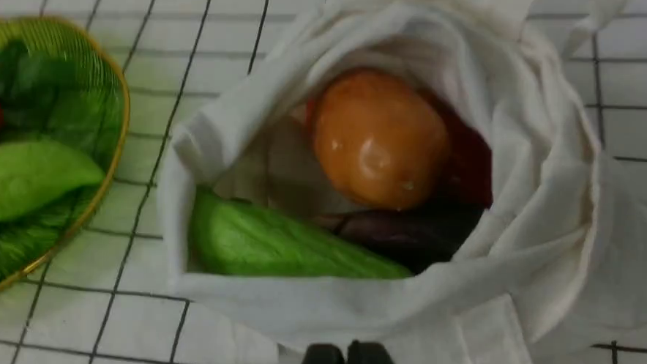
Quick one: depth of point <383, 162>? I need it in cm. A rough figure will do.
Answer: 32
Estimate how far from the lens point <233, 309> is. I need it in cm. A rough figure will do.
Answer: 28
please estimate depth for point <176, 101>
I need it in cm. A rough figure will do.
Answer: 46
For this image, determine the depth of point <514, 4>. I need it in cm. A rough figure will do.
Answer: 34
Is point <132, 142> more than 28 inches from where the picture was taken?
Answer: no
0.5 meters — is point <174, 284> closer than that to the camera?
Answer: yes
